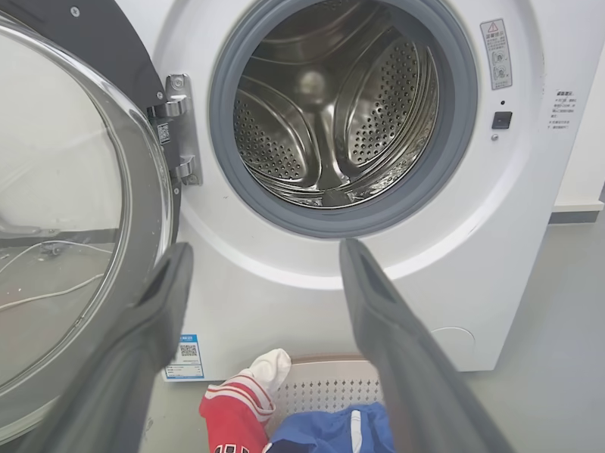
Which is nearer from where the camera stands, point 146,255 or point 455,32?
point 146,255

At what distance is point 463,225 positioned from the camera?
1.830ft

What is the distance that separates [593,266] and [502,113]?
81.8 cm

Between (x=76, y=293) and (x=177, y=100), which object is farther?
(x=177, y=100)

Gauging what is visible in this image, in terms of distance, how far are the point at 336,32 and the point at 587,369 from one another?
0.836 meters

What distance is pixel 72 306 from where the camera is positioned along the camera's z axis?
1.098ft

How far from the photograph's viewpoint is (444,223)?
0.558 meters

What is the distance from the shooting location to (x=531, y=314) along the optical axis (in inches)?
34.47

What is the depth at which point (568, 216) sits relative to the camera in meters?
1.245

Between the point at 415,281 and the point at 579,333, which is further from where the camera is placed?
the point at 579,333

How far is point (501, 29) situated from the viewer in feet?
1.446

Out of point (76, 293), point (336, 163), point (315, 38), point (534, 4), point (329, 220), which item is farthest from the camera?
point (336, 163)

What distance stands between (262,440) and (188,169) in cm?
35.5

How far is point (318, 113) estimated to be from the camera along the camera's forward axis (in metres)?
0.845

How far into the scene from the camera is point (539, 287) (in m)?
0.965

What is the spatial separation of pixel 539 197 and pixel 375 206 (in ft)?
0.737

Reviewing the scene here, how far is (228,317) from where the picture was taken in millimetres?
595

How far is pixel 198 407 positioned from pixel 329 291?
1.075 feet

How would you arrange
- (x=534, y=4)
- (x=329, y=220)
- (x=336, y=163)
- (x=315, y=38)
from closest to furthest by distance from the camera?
1. (x=534, y=4)
2. (x=329, y=220)
3. (x=315, y=38)
4. (x=336, y=163)

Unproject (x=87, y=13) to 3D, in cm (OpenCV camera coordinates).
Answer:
(-18.4, -18.3, 30.2)

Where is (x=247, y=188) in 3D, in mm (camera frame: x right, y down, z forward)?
(-78, -53, 516)

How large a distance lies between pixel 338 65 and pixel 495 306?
0.569m

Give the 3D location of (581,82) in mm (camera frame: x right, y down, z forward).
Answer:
(339, -176, 455)
